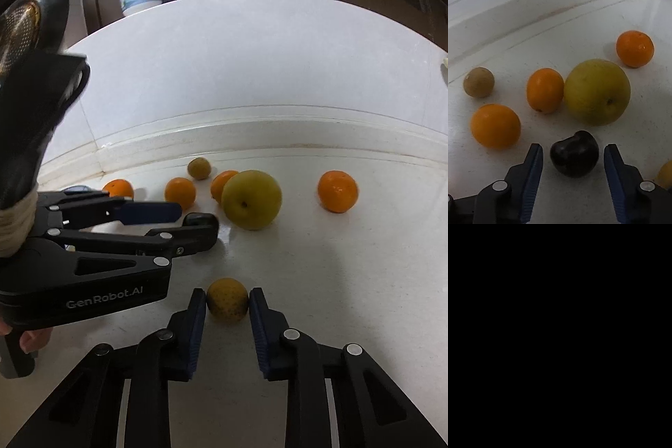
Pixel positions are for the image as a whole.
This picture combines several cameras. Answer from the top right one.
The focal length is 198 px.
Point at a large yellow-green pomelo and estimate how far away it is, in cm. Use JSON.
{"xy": [597, 96], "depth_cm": 12.2}
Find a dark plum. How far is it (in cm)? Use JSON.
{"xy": [575, 154], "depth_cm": 10.8}
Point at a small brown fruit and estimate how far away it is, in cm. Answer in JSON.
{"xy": [479, 82], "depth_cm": 14.9}
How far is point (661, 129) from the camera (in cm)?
15.1
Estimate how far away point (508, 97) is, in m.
0.165
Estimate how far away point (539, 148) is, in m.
0.107
